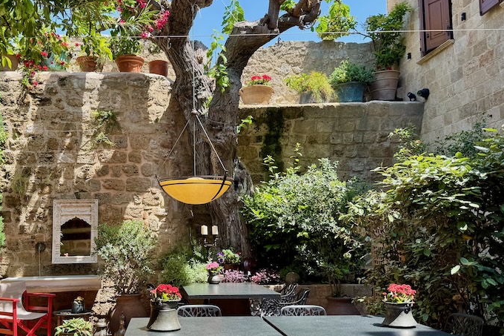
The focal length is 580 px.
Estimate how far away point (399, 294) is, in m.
3.79
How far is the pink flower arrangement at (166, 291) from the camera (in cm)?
382.0
